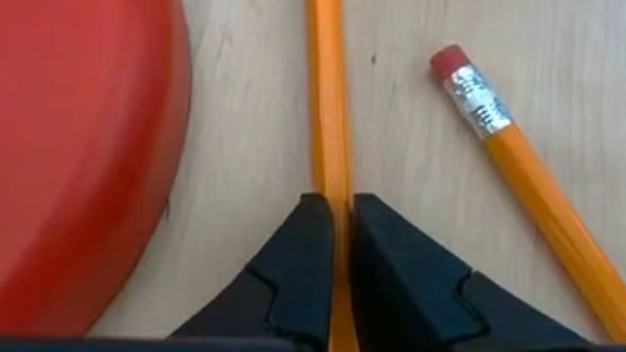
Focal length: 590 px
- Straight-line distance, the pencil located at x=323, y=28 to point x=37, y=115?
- About 2.3 in.
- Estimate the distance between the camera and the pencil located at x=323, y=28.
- About 4.7 in.
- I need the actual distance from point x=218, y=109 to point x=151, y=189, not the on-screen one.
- About 0.9 in.
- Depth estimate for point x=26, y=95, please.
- About 3.7 in.
